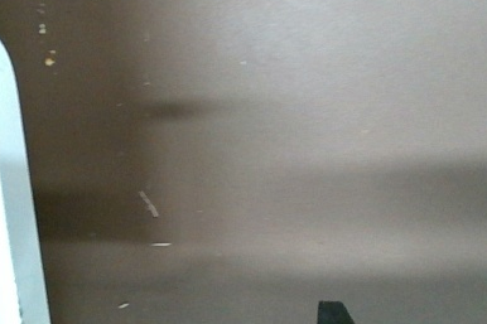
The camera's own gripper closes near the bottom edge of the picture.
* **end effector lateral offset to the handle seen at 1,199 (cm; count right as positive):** -4
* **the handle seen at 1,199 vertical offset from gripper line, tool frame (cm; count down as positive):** -5
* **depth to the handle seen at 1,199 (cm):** 12
